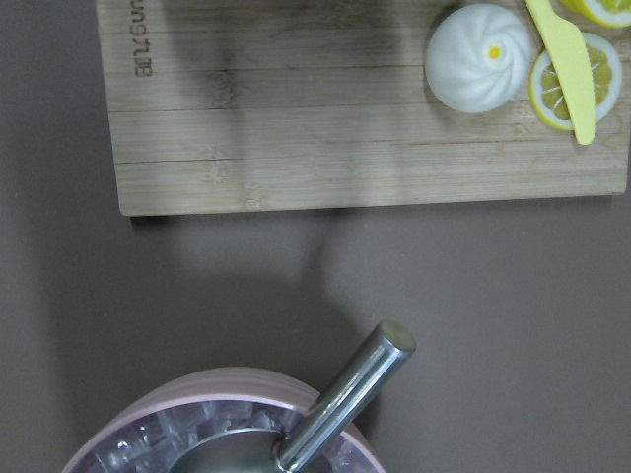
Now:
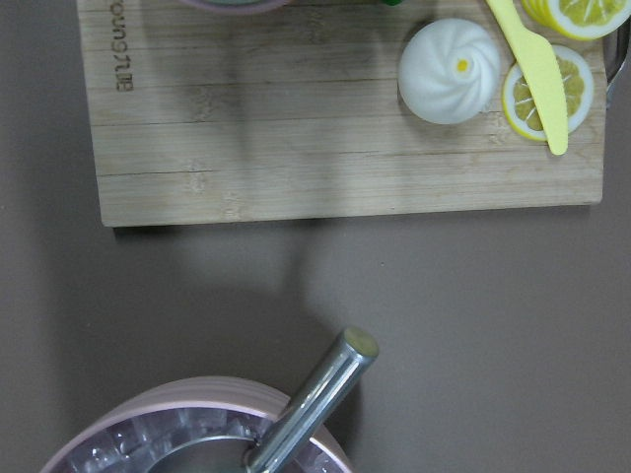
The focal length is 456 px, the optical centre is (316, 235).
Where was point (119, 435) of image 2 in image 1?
[142, 427]
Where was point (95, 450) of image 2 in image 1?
[120, 443]
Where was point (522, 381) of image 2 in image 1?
[539, 371]
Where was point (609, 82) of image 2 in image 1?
out of view
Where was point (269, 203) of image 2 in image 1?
[291, 192]
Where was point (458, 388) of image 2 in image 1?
[476, 378]
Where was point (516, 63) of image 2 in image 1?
[544, 50]
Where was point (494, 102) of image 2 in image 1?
[522, 91]
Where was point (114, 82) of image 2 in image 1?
[133, 66]
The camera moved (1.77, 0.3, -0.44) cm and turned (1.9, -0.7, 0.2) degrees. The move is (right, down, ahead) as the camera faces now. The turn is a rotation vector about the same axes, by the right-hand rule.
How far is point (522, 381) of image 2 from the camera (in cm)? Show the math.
Match in image 1: (539, 371)
Lens distortion: small
With the camera's turn undone = (539, 371) rotated by (-1.9, 0.7, -0.2) degrees = (549, 388)
Disparity in x = 549 - 522 = 27 px
Pixels from centre = 549 - 316 = 233 px
Depth = (focal length × move right - pixels from centre × move ahead) / disparity = (456 × 1.77 - 233 × (-0.44)) / 27 = (807.12 - (-102.52)) / 27 = 909.64 / 27 = 33.7 cm
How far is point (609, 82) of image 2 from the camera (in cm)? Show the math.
Match in image 1: out of view, so can't triangulate
Depth ≈ 29.6 cm
